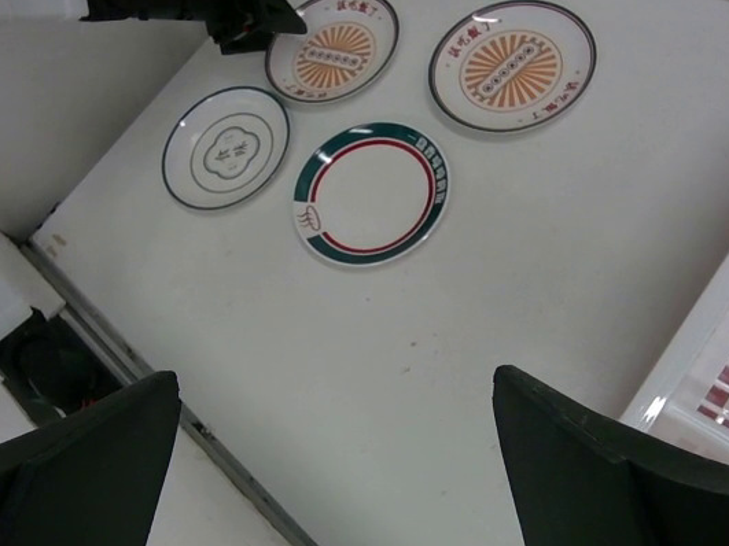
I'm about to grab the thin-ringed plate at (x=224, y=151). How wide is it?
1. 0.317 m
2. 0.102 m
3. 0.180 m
3
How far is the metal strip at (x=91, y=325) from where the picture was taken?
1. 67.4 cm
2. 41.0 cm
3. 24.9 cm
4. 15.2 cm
1
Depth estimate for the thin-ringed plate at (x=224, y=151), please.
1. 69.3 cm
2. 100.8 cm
1
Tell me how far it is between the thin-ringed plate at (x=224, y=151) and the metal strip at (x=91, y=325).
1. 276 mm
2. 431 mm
1
